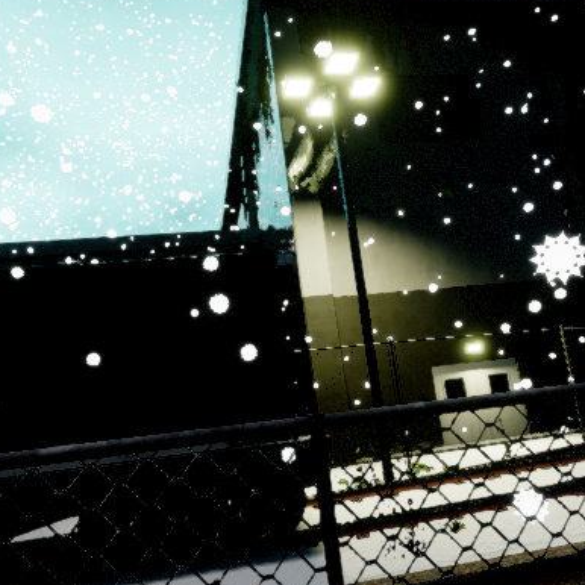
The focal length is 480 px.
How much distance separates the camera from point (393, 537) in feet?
4.32

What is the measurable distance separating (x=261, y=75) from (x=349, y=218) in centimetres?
1112

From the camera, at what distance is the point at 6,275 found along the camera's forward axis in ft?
20.6

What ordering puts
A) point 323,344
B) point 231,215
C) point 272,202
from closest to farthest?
1. point 323,344
2. point 272,202
3. point 231,215

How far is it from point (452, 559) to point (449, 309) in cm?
1105

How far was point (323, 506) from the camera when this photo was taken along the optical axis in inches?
49.7

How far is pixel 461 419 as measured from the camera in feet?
50.5

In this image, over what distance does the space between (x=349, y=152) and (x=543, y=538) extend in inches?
522

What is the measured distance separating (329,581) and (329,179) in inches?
622

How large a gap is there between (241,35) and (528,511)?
19190 millimetres

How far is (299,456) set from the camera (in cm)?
635

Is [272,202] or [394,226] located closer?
[394,226]

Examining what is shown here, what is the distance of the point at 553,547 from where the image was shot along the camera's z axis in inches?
229

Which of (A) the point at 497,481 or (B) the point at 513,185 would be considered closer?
(A) the point at 497,481

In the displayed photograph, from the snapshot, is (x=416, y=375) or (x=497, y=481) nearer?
(x=497, y=481)

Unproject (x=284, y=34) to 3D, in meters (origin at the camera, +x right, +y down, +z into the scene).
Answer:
(-0.31, -8.62, 16.68)

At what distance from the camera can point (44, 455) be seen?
1.16 m

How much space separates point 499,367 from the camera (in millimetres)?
16035

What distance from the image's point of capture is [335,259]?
1575 cm

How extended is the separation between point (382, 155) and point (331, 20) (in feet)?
17.4

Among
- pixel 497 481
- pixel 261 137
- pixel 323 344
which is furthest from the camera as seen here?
pixel 261 137

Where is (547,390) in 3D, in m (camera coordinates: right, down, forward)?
(0.76, 0.29, 1.46)

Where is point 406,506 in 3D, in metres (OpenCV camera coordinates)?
(1.88, 3.54, 7.90)
